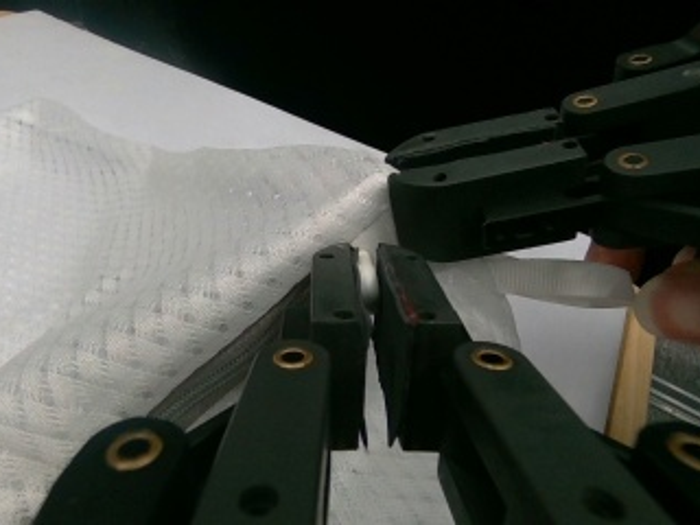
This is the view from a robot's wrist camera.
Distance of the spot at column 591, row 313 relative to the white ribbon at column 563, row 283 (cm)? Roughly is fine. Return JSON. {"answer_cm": 13}
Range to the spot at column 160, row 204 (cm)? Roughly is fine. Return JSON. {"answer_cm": 23}
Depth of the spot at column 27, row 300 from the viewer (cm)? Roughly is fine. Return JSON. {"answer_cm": 18}
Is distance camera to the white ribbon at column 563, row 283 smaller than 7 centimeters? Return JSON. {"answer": false}
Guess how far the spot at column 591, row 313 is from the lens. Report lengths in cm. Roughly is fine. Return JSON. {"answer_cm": 24}
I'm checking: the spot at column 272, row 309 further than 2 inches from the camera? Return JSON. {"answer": true}
